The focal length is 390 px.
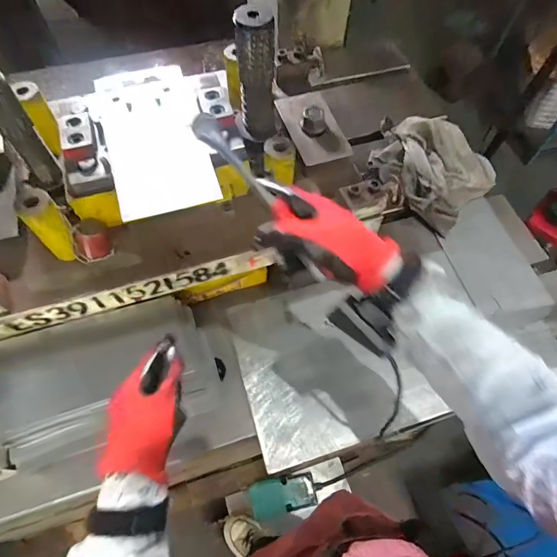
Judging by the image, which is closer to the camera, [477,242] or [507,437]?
[507,437]

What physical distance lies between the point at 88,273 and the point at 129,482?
29.3 centimetres

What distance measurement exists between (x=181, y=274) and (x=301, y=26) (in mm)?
740

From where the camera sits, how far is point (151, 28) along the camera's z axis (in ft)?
6.083

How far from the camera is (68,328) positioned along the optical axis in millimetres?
545

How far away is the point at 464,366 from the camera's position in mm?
342

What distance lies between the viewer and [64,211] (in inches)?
20.34

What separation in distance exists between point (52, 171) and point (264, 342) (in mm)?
383

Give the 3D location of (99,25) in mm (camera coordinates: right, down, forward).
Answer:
(-811, -1139, 1862)

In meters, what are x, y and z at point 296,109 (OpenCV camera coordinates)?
(0.030, -0.273, 0.657)

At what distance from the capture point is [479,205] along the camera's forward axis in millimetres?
753

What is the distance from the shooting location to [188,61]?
53.27 inches

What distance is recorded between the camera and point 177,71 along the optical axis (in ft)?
1.988

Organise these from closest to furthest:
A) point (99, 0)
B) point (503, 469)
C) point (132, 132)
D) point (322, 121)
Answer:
1. point (503, 469)
2. point (132, 132)
3. point (322, 121)
4. point (99, 0)

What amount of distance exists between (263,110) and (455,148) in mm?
427

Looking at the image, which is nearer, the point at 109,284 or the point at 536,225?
the point at 109,284

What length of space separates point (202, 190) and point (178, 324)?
8.01 inches

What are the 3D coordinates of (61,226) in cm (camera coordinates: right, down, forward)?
(-26.5, -6.3, 48.9)

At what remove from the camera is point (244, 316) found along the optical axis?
626mm

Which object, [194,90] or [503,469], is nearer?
[503,469]

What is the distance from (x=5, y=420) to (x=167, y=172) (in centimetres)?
37.7

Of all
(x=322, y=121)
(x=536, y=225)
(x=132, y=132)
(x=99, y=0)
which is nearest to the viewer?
(x=132, y=132)

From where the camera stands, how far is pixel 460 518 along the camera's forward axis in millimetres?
576
